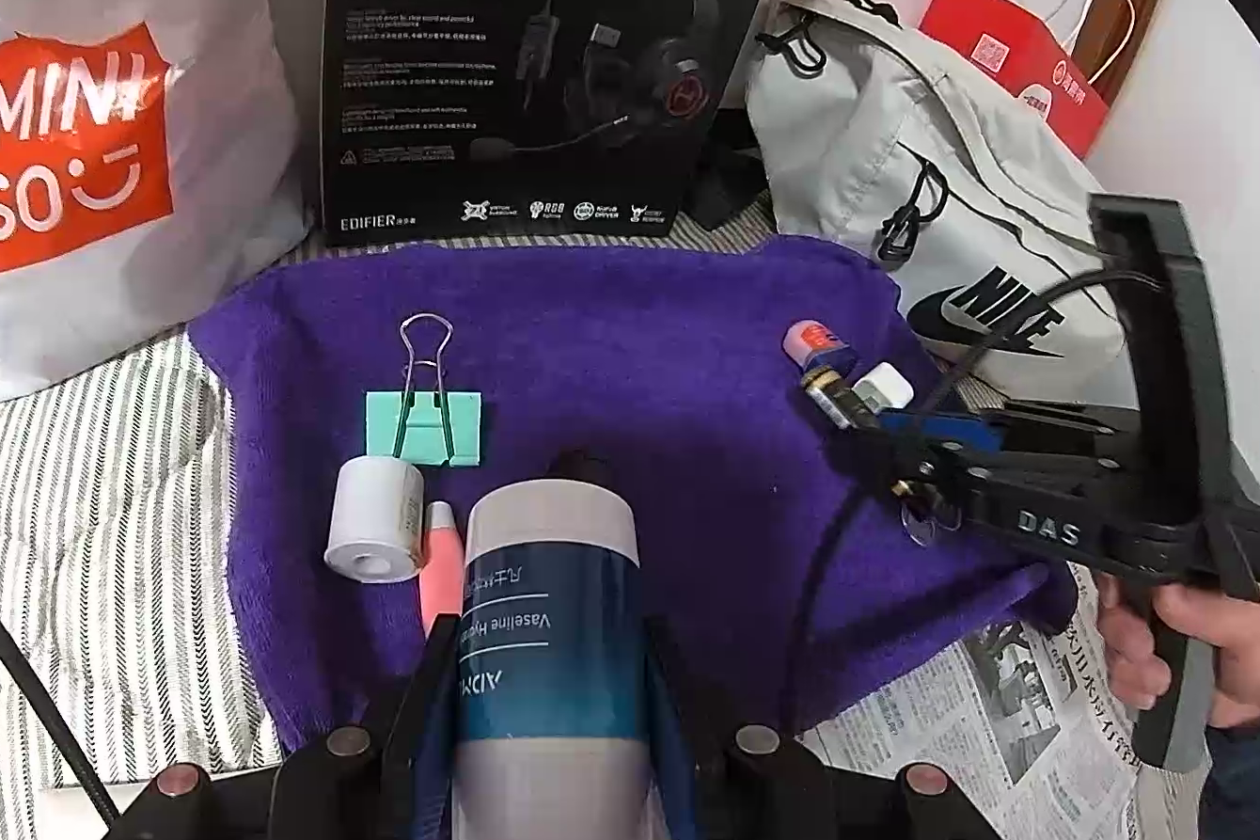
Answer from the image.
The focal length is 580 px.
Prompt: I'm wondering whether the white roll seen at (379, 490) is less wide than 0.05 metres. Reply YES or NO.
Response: YES

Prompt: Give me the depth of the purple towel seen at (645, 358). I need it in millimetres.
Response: 259 millimetres

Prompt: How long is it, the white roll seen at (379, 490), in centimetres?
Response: 4.0 centimetres

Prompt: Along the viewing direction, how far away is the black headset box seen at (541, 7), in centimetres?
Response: 19.0 centimetres

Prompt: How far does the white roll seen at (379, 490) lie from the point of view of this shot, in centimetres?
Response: 16.6 centimetres

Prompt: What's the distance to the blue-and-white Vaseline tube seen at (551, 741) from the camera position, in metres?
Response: 0.086 metres

